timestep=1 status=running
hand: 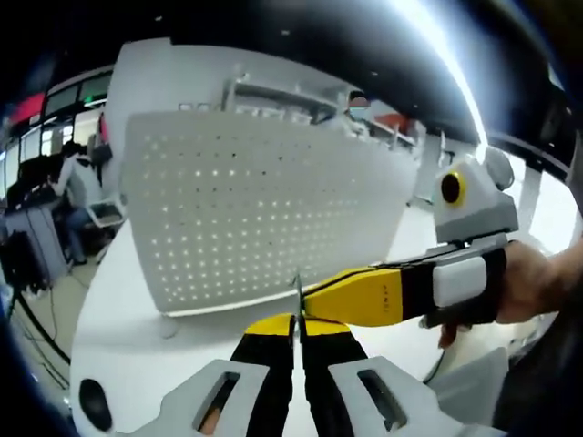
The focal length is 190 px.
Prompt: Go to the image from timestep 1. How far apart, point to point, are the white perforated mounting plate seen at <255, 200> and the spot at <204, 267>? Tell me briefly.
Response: Around 14.9 cm, point to point.

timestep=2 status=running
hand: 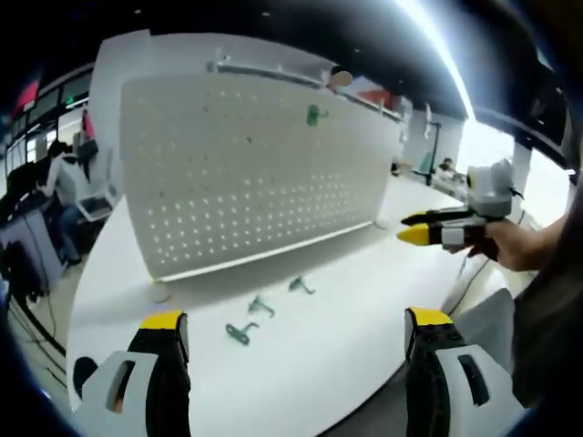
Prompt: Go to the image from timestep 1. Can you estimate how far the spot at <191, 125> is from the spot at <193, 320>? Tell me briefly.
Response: Approximately 35.3 cm.

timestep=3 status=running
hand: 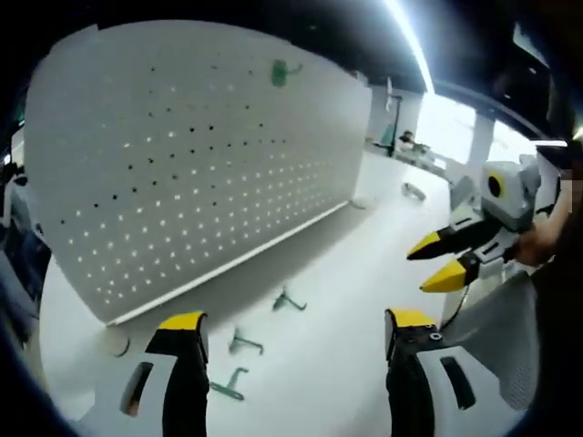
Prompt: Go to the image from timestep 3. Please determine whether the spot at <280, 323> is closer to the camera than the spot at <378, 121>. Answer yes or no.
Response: Yes.

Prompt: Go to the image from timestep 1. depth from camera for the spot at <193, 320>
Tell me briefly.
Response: Maybe 31.7 cm.

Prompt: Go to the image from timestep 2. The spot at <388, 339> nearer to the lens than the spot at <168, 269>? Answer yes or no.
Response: Yes.

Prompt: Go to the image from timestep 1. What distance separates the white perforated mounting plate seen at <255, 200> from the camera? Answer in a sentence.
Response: It's 31.1 cm away.

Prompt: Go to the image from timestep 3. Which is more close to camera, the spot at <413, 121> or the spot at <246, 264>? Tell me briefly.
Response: The spot at <246, 264>.

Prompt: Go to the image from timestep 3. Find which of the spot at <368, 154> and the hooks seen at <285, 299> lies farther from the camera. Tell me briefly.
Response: The spot at <368, 154>, by depth.

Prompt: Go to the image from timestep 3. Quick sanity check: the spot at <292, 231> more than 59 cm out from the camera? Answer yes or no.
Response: No.

